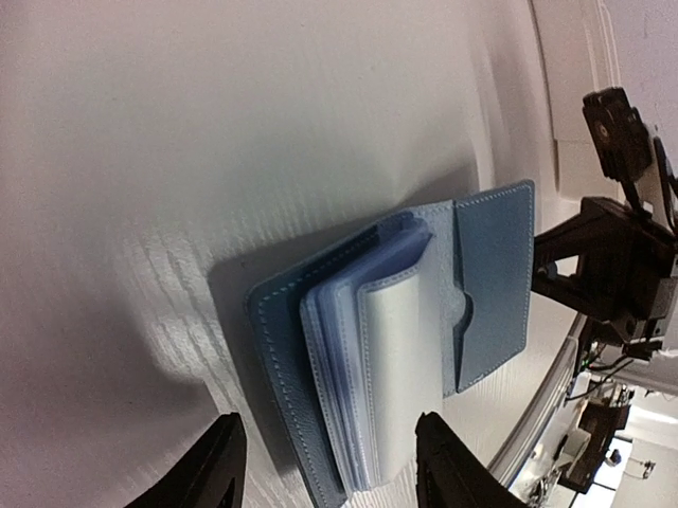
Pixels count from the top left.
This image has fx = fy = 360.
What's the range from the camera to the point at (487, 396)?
24.5 cm.
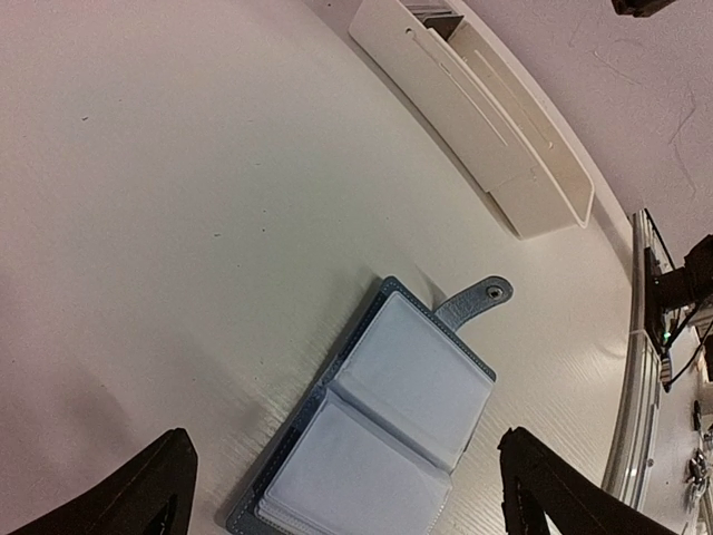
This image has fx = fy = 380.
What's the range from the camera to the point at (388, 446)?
17.3 cm.
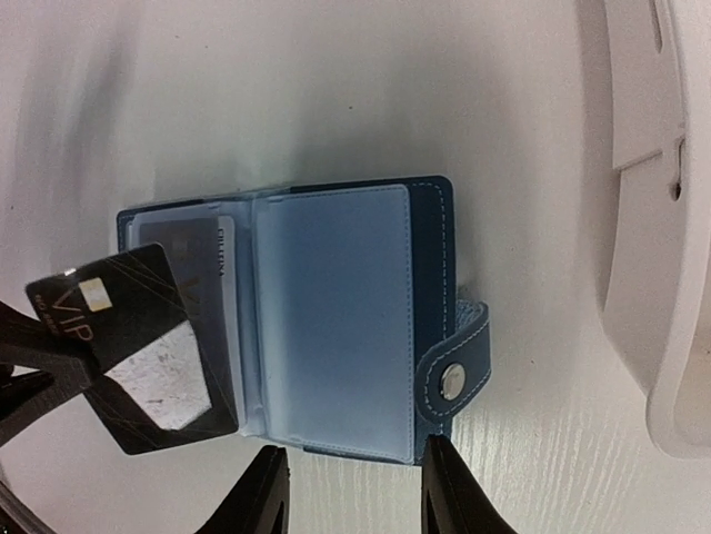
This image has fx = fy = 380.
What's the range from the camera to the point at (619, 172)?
10.8 cm.
